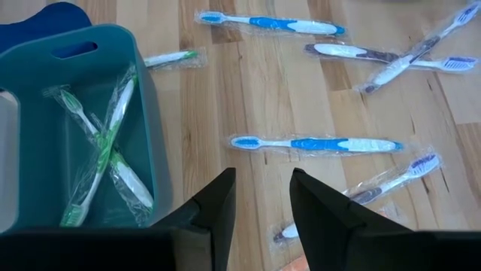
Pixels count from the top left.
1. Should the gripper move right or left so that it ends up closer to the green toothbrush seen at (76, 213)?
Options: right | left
left
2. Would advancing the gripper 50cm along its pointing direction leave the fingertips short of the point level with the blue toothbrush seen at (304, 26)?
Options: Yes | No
No
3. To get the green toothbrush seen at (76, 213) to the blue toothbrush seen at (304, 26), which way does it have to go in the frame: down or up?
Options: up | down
up
